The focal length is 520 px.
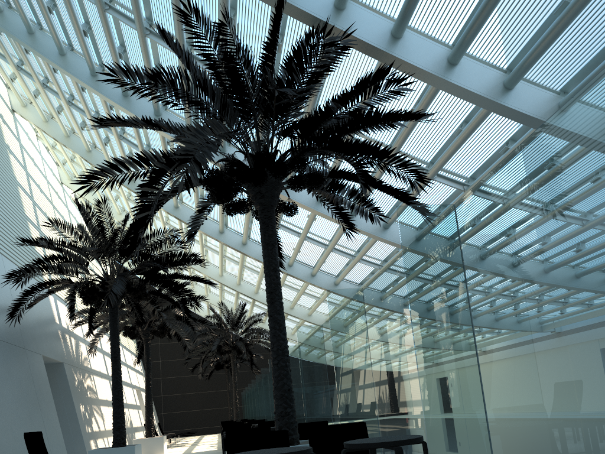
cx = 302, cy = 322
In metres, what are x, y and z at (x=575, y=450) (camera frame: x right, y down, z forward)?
(1.60, 0.75, 3.02)

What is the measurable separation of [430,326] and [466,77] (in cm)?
563

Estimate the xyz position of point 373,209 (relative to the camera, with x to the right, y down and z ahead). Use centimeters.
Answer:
(129, -205, 930)

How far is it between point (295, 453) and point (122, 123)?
5.56 m

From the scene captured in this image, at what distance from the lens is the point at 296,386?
12.4m

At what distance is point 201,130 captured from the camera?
19.9ft

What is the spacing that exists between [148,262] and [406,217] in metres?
9.61

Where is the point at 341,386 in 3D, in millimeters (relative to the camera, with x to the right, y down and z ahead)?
(516, 832, 6762)

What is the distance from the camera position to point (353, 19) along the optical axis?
7.80 metres

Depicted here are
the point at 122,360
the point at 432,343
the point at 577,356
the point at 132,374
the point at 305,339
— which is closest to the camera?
the point at 577,356

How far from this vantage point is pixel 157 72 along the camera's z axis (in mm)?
5807

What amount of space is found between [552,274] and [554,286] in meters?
0.07

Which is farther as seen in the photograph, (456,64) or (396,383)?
(456,64)

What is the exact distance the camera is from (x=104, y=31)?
11.2 meters

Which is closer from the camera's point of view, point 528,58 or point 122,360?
point 528,58

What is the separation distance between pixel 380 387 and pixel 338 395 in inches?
22.5

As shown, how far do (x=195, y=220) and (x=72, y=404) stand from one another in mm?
9231

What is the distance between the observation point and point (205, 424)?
36249 millimetres

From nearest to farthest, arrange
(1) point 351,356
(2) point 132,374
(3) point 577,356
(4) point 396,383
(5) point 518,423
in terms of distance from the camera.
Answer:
(3) point 577,356 → (5) point 518,423 → (4) point 396,383 → (1) point 351,356 → (2) point 132,374

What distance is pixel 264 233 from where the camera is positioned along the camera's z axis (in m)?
7.54

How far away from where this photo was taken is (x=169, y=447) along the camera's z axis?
76.4ft

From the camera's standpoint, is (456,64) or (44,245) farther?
(44,245)

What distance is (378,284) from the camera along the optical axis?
637 cm
